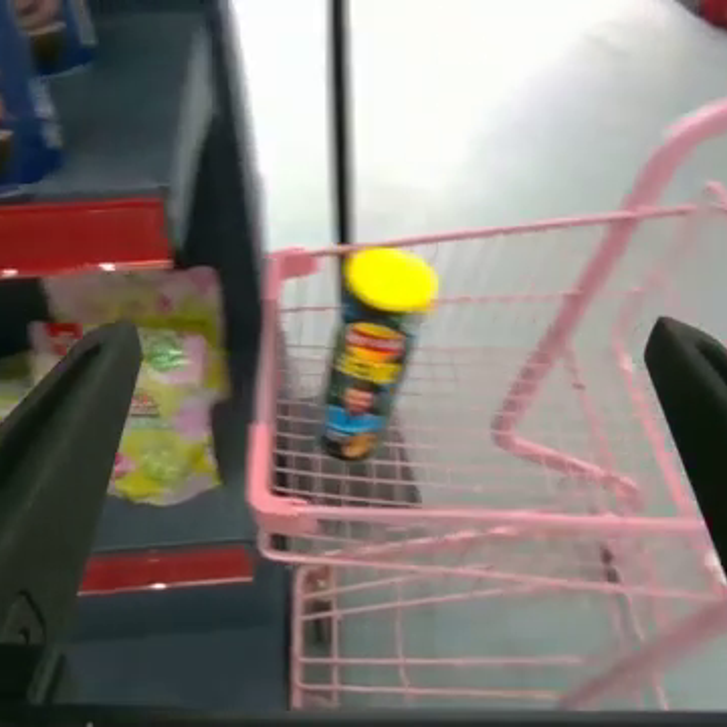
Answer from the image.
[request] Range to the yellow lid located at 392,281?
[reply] 50.4 cm
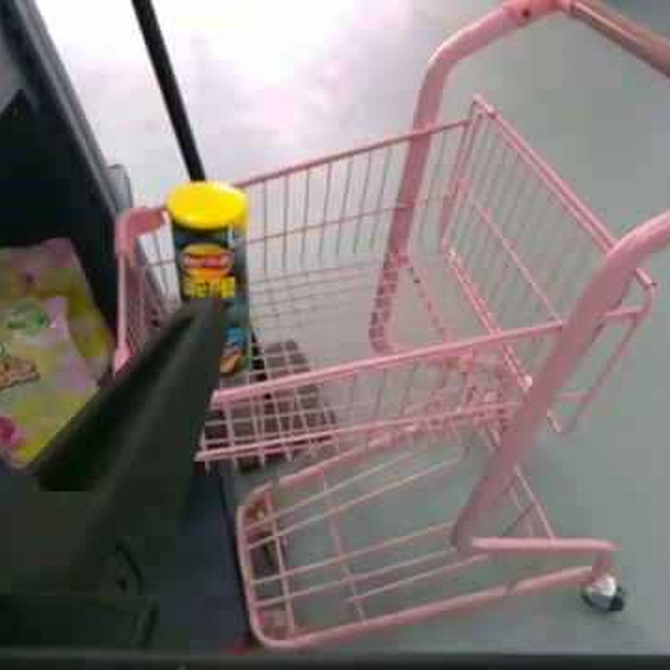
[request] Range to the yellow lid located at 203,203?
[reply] 54.5 cm
